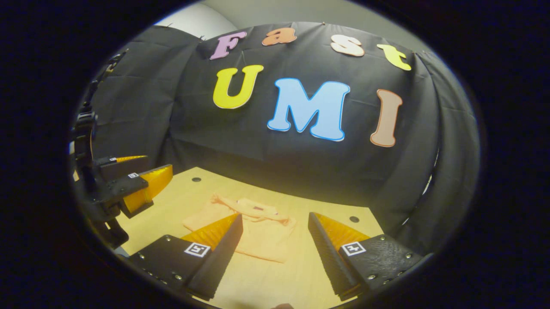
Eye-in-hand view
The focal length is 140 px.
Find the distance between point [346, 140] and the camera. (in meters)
It's about 0.531 meters away.

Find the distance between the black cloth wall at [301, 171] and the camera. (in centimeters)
The black cloth wall at [301, 171] sits about 62.9 centimeters away.

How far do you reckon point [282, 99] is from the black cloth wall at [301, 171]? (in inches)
My estimate is 15.3 inches.

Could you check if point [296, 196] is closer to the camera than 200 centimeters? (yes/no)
Yes.

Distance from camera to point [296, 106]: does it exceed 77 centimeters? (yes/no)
No.

